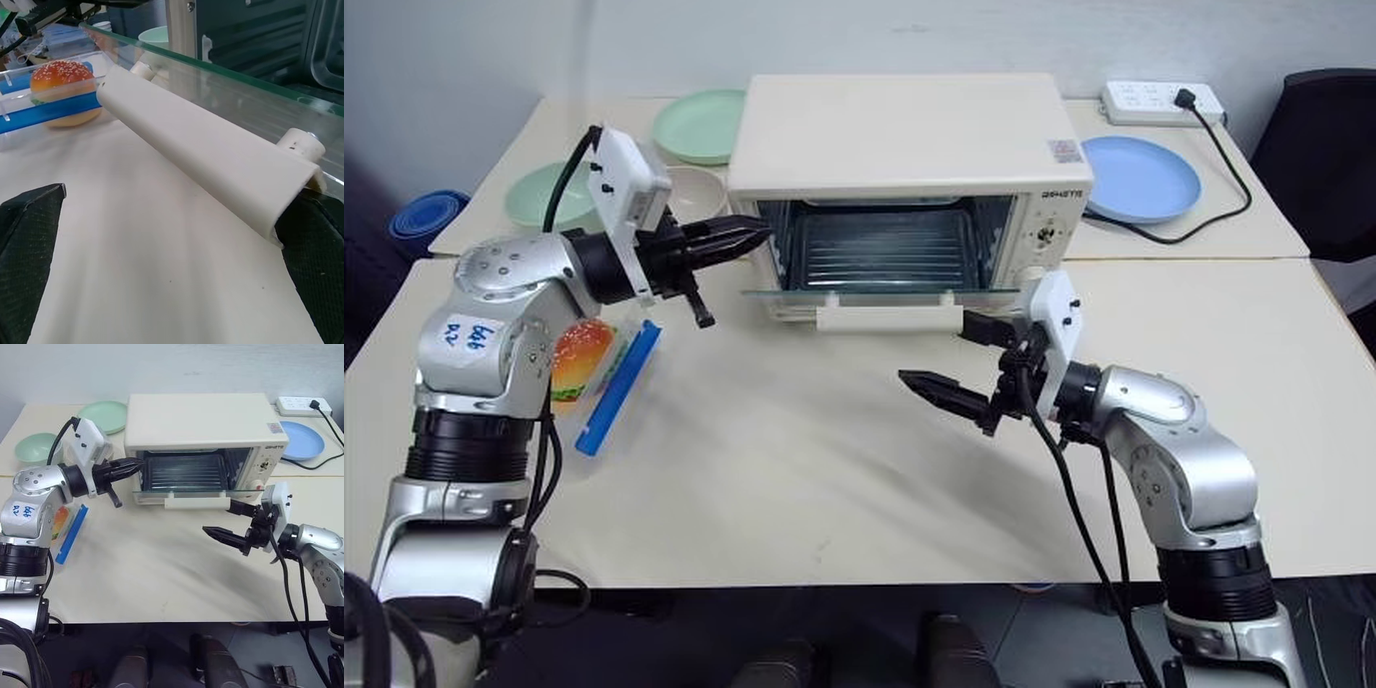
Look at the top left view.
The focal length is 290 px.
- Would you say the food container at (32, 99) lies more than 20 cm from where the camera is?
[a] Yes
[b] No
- [a]
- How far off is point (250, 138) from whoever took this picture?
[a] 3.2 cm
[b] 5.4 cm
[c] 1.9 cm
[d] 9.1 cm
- [d]
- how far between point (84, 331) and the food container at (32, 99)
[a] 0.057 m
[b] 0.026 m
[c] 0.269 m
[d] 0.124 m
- [c]
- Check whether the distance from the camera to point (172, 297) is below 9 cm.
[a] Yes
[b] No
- [b]
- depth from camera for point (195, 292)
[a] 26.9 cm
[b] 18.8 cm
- [b]
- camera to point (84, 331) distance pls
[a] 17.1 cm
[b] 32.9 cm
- [a]
